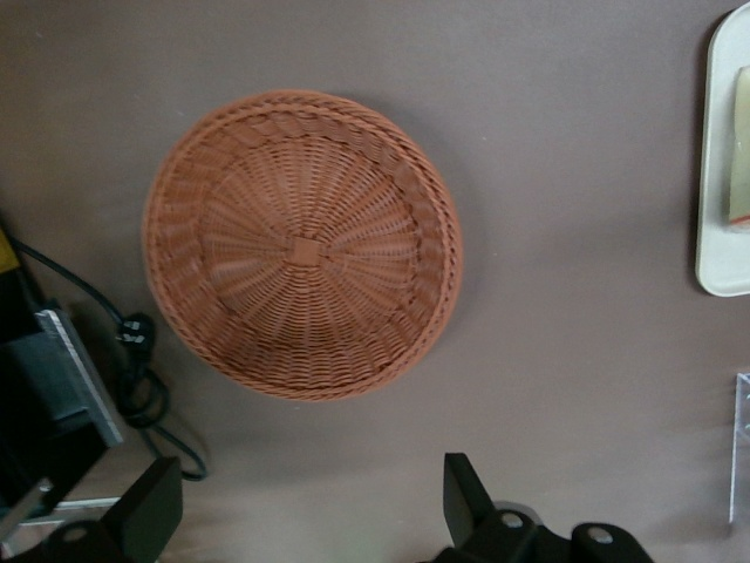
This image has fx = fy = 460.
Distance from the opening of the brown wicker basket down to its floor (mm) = 45 millimetres
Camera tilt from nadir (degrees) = 17°
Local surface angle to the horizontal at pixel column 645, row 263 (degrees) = 0°
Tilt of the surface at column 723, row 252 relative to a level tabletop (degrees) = 1°
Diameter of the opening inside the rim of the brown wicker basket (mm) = 264 millimetres
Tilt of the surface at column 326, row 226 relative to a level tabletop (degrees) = 2°
